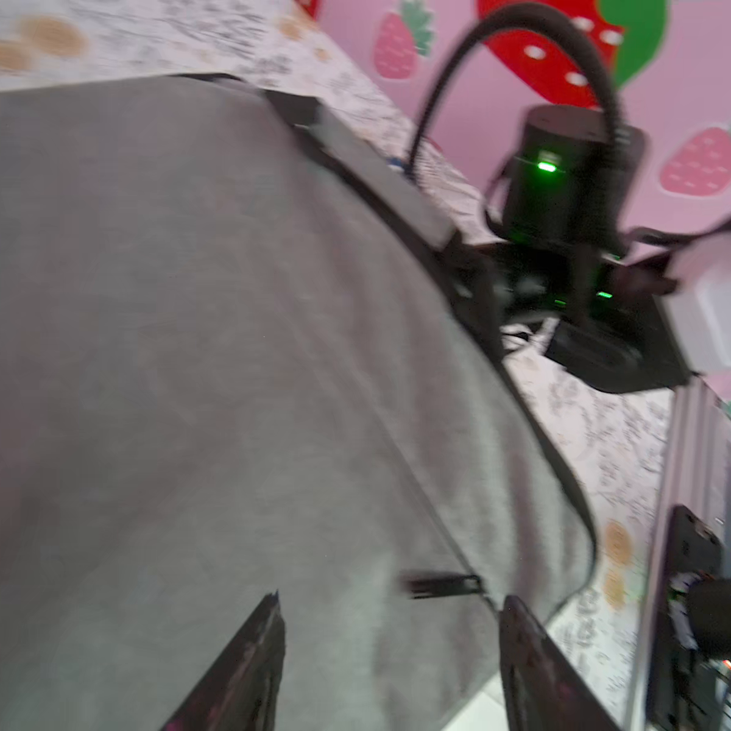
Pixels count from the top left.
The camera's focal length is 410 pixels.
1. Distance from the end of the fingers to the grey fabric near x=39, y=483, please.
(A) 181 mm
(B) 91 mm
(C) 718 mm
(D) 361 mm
(A)
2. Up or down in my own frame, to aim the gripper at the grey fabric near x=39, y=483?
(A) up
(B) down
(B)
